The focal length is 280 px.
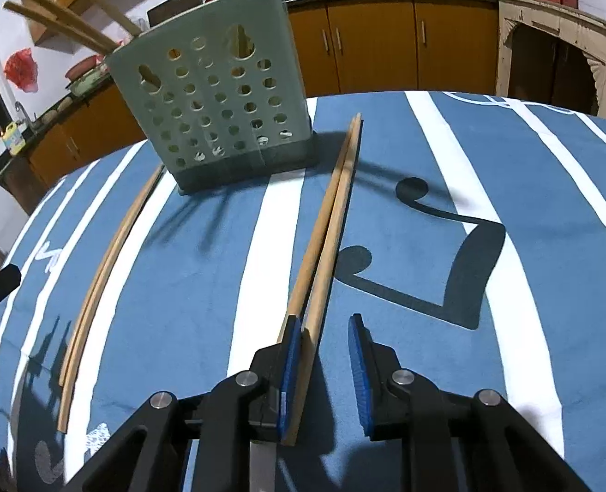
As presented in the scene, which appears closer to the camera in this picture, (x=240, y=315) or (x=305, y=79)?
(x=240, y=315)

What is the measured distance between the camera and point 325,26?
989 mm

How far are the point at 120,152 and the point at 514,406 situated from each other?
55.2cm

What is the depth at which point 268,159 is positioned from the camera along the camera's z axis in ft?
0.73

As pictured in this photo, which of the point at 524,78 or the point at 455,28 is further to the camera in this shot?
the point at 524,78

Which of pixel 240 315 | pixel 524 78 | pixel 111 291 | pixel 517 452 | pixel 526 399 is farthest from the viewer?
pixel 524 78

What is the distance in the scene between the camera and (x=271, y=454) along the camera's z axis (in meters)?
0.10

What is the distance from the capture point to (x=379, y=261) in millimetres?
154

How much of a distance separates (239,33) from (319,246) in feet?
0.48

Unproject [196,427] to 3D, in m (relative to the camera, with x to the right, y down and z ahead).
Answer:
(-0.033, 0.053, 0.067)

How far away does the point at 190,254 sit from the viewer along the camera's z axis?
7.55 inches

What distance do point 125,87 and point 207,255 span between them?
0.475 ft

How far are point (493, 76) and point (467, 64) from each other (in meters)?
0.16

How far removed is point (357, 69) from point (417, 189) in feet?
4.13

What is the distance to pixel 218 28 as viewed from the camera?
5.28 inches

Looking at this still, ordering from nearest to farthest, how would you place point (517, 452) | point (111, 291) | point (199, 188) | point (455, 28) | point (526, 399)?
point (517, 452) → point (526, 399) → point (111, 291) → point (199, 188) → point (455, 28)

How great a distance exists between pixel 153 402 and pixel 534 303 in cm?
17.4

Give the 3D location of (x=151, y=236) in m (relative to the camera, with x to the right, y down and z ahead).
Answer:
(-0.129, -0.009, 0.218)

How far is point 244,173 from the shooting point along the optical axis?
23.2cm

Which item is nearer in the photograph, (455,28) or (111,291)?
(111,291)

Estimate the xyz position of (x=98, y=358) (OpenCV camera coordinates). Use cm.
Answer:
(-14.6, 7.7, 15.1)

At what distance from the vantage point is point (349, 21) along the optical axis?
3.136 feet

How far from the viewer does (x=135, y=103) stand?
170 millimetres
